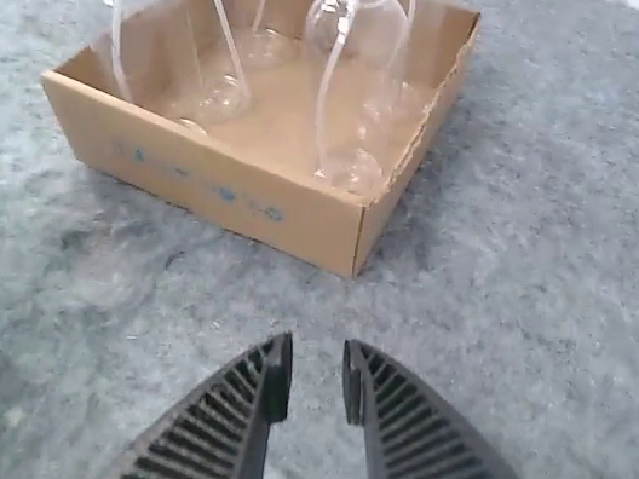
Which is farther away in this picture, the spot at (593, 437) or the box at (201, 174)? The box at (201, 174), I'd say.
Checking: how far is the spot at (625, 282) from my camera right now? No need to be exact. About 26 centimeters from the camera.
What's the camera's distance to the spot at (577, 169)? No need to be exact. Its depth is about 31 centimeters.
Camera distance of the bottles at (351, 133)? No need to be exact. Around 34 centimeters.
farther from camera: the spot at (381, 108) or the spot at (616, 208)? the spot at (381, 108)
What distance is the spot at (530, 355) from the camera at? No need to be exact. 24 centimeters from the camera.
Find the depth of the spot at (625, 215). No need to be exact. The spot at (625, 215) sits about 29 centimeters away.
